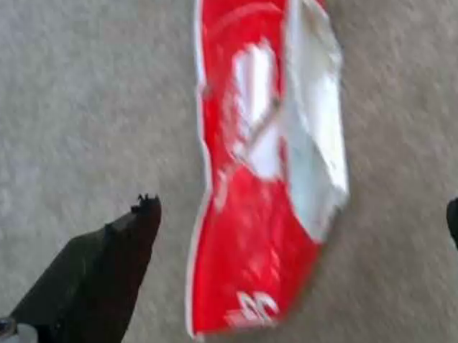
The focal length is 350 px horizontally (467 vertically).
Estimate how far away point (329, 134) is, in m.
0.194
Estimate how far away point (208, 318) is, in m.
0.176
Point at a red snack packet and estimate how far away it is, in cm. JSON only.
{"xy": [267, 53], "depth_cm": 16.6}
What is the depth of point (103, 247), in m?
0.088
